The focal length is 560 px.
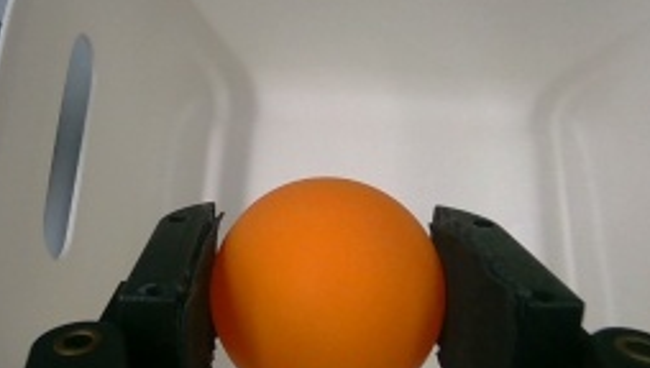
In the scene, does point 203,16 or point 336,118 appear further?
point 336,118

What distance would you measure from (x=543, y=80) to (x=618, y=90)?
3.5 centimetres

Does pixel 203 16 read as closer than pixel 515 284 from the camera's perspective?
No

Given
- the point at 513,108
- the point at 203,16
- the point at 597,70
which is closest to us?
the point at 203,16

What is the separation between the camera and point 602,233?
29.5 centimetres

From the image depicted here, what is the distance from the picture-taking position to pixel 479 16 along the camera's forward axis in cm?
27.4

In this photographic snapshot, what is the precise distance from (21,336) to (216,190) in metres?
0.161

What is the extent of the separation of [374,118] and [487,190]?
7.2cm

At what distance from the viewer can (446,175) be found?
31.1cm

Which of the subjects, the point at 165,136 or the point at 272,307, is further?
the point at 165,136

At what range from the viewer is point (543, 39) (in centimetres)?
28.7

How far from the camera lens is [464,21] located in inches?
10.90

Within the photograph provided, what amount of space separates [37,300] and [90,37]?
0.100 metres

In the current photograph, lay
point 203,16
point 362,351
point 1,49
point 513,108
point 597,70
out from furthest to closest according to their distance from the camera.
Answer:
point 513,108 > point 597,70 > point 203,16 > point 1,49 > point 362,351

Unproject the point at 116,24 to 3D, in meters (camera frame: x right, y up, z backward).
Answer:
(-0.083, 0.064, -0.217)

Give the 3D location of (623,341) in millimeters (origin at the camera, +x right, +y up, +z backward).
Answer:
(36, -19, -70)

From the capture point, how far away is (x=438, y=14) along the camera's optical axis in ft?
0.893

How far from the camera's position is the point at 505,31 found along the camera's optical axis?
11.14 inches

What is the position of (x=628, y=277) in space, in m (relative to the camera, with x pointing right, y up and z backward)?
(0.144, -0.045, -0.279)

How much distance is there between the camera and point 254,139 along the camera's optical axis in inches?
12.06

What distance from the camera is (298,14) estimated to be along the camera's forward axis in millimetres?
268

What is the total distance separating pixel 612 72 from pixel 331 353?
275mm

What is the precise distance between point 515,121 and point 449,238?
25.4 cm
